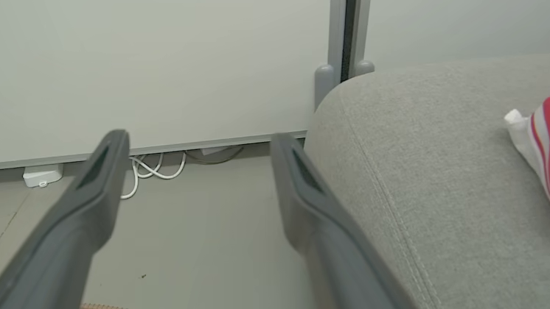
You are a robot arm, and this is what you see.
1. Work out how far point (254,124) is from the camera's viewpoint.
About 82.9 centimetres.
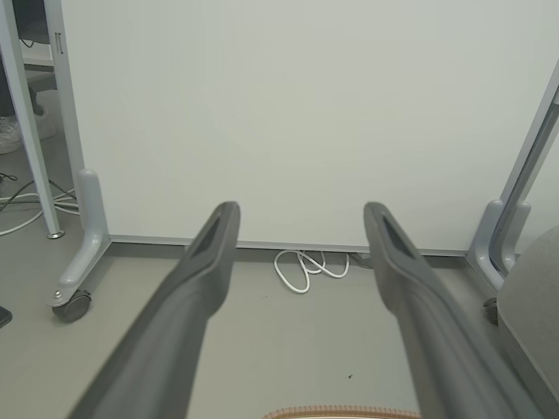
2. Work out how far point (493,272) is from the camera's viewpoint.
About 79.1 centimetres.
